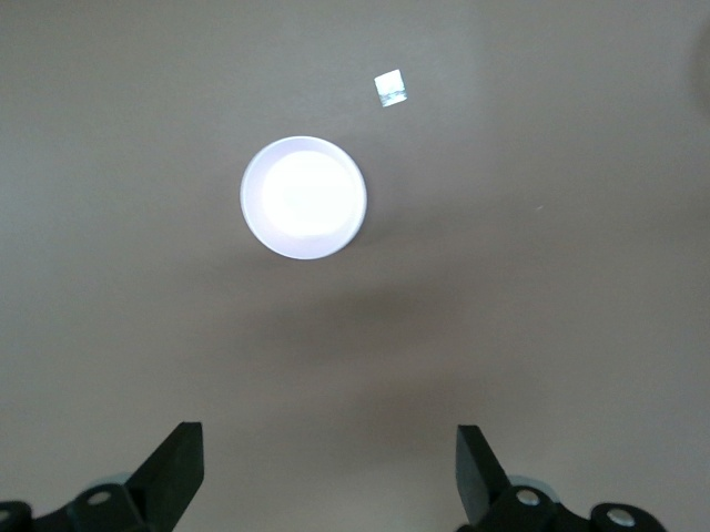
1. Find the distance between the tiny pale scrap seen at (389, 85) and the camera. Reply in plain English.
From the viewpoint of this photo, the tiny pale scrap seen at (389, 85) is 43.0 centimeters away.
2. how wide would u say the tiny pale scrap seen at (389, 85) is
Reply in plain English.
A grasp on the tiny pale scrap seen at (389, 85) requires a jaw opening of about 2.9 centimeters.
